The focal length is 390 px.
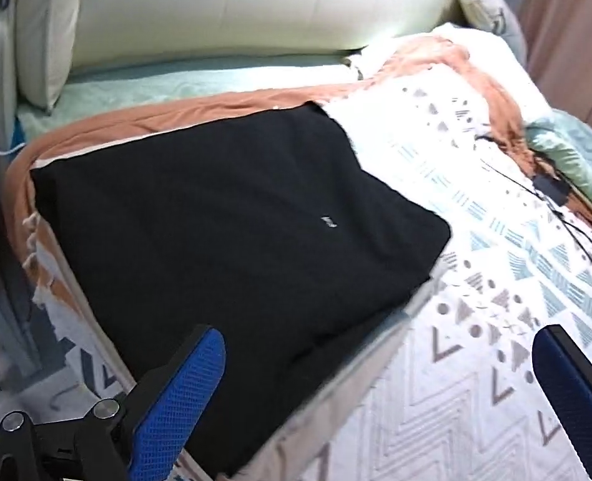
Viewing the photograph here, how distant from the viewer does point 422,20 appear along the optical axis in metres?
0.999

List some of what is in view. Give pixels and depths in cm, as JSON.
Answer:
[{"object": "folded black garment", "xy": [228, 233], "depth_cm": 27.5}, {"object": "folded grey garment", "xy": [347, 382], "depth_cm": 27.8}]

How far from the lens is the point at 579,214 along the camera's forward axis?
770 mm

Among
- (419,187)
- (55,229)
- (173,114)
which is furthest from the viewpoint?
(419,187)

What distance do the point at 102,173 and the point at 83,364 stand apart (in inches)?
7.29

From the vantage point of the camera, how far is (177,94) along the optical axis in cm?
54.4

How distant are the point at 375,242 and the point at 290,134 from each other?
0.495 ft

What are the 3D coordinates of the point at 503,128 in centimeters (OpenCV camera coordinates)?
(51.9, -28.4, 84.2)

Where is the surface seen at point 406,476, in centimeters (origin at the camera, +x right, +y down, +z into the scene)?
(7.7, 18.9, 25.4)

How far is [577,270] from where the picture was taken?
1.932 ft

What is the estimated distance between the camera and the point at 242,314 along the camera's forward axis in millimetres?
235

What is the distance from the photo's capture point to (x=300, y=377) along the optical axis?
23.8 cm

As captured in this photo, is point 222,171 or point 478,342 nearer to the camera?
point 222,171

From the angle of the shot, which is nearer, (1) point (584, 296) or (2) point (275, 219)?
(2) point (275, 219)

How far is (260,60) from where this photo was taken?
0.739 meters

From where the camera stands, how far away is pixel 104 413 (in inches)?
2.92

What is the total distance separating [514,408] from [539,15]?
5.471ft

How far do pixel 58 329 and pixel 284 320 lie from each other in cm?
24.6
